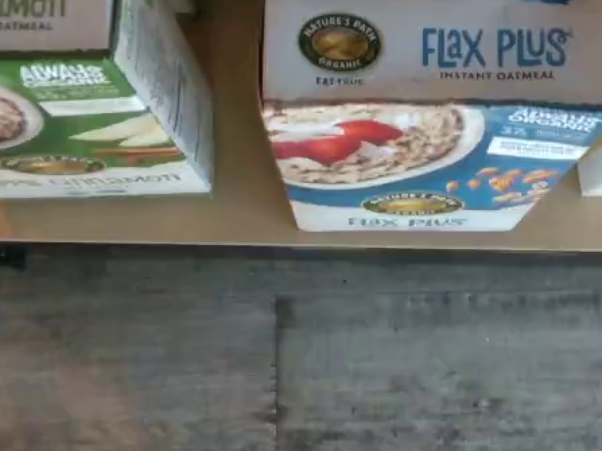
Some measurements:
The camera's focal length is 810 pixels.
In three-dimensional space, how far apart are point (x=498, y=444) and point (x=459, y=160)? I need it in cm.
26.4cm
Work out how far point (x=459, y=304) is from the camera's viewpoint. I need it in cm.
53.9cm
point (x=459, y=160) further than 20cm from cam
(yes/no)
yes
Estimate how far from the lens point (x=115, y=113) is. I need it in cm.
33.4cm
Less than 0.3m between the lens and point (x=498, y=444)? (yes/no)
no
